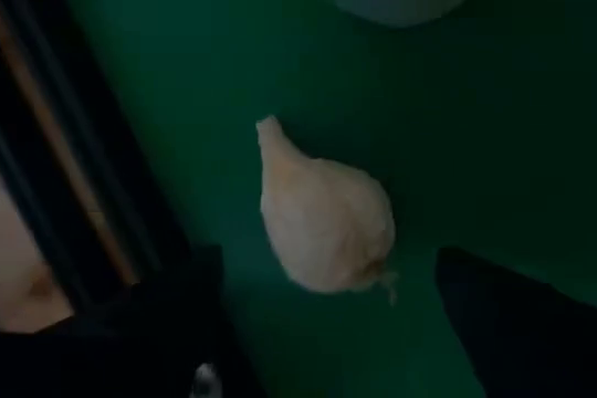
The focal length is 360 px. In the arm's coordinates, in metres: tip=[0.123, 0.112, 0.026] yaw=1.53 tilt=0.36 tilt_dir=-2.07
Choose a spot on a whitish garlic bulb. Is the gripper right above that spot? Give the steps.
Whitish garlic bulb: at (327, 221)
Going straight down, the gripper lands at: (346, 248)
Error right in the picture ≈ -0.006 m
Error up in the picture ≈ 0.010 m
Picture right, in the arm's axes = (cos(yaw), sin(yaw)) = (cos(1.53), sin(1.53)) = (0.041, 0.999)
Picture up, in the arm's axes = (-sin(yaw), cos(yaw)) = (-0.999, 0.041)
Move = error right · picture right + error up · picture up = -0.006 · (0.041, 0.999) + 0.010 · (-0.999, 0.041) = (-0.010, -0.006) m
Goal = tip + move = (0.123, 0.112) + (-0.010, -0.006) = (0.113, 0.106) m
Distance to move = √((-0.010)² + (-0.006)²) = 0.012 m
Lined up (within 0.02 m)? 0.012 < 0.02, so yes
